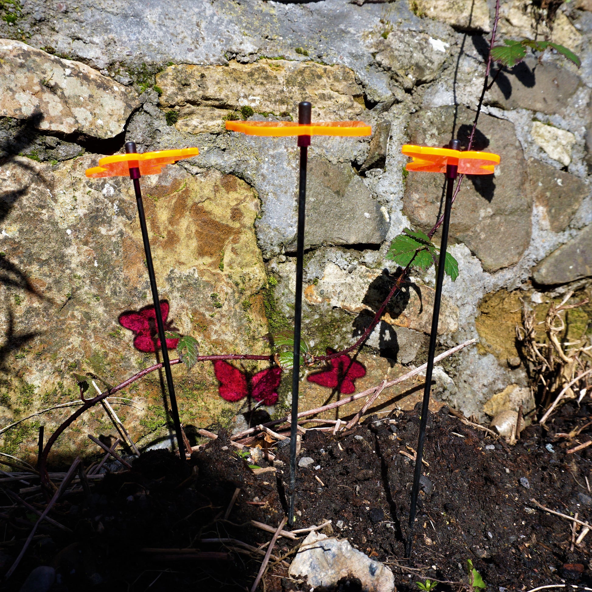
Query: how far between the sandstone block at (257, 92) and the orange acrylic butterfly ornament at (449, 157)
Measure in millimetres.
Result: 209 millimetres
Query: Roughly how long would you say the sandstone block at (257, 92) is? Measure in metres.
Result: 0.166 metres
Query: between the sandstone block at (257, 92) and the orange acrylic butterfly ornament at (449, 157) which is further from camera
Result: the sandstone block
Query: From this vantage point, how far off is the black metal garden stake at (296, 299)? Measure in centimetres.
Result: 39.0 centimetres
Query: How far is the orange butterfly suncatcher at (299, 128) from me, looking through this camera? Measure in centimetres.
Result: 34.1 centimetres
